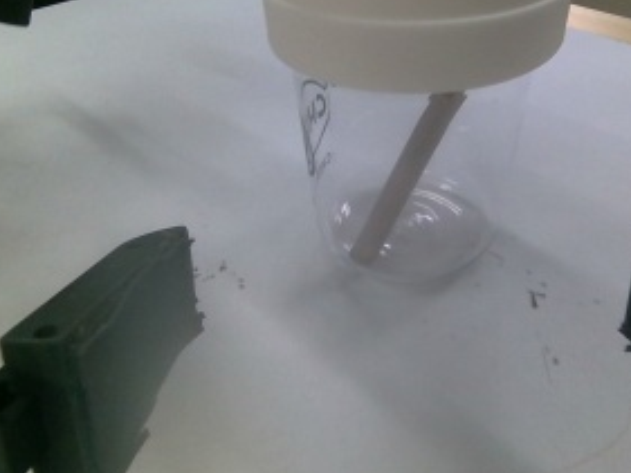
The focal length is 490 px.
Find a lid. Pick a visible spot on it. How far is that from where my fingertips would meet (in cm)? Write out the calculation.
Where the fingertips would meet: at (406, 243), depth ≈ 11.2 cm
Lid: at (396, 19), depth ≈ 10.5 cm
Forward = object depth − fingertip depth = 10.5 − 11.2 = -0.7 cm
Right of the fingertips ≈ -0.3 cm
Down from the fingertips ≈ -4.9 cm
Total distance = √(forward² + right² + down²) = √((-0.7)² + (-0.3)² + (-4.9)²) = 5.0 cm
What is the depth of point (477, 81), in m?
0.114
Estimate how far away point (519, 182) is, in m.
0.222
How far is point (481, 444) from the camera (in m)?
0.137
